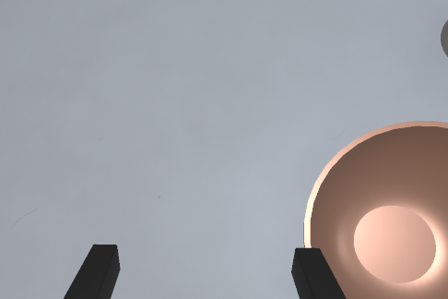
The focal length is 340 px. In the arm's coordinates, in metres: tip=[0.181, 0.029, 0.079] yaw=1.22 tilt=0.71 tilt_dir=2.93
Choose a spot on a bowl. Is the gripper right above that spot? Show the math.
Bowl: pixel (395, 238)
Spot straight below the gripper: (225, 262)
Error right in the image ≈ 0.109 m
Error up in the image ≈ 0.017 m
Image right, in the arm's axes = (cos(yaw), sin(yaw)) = (cos(1.22), sin(1.22)) = (0.344, 0.939)
Image up, in the arm's axes = (-sin(yaw), cos(yaw)) = (-0.939, 0.344)
Move = error right × image right + error up × image up = 0.109 × (0.344, 0.939) + 0.017 × (-0.939, 0.344) = (0.022, 0.108) m
New position = tip + move = (0.181, 0.029) + (0.022, 0.108) = (0.203, 0.137) m
Distance to move = √(0.022² + 0.108²) = 0.110 m
Lined up (within 0.02 m)? 0.110 ≥ 0.02, so no
